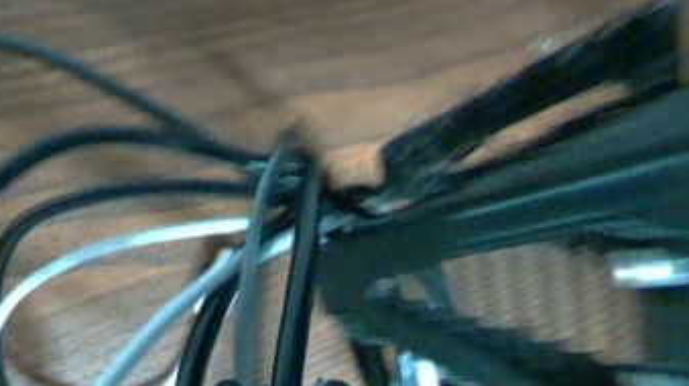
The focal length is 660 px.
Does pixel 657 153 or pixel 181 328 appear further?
pixel 181 328

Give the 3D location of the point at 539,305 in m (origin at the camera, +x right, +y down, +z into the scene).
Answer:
(0.031, 0.018, 0.110)

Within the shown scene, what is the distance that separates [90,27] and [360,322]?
17.7 cm

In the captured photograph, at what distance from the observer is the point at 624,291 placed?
98 mm

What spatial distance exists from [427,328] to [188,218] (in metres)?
0.151

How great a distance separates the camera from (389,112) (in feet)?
0.978

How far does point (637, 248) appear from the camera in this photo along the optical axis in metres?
0.093

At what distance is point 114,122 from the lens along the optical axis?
244mm

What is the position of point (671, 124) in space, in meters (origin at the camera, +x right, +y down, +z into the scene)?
(0.043, -0.009, 0.091)

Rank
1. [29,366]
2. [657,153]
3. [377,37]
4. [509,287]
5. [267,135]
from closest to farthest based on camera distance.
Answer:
[657,153] → [509,287] → [29,366] → [267,135] → [377,37]

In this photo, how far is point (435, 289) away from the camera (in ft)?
0.396

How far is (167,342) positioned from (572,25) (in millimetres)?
258

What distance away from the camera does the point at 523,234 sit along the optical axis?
0.102 metres

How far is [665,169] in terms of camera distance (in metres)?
0.084

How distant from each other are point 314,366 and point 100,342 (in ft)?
0.276

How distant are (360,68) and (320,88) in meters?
0.023

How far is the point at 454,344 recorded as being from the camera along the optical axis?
11.9 centimetres

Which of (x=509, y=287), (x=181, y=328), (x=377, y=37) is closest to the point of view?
(x=509, y=287)

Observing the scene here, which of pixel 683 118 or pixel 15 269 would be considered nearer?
pixel 683 118

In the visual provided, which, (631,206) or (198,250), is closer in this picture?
(631,206)

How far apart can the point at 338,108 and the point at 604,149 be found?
0.650 feet

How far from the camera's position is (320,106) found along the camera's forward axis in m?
0.283

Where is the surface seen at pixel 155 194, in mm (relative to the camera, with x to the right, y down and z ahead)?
(-73, 0, 247)
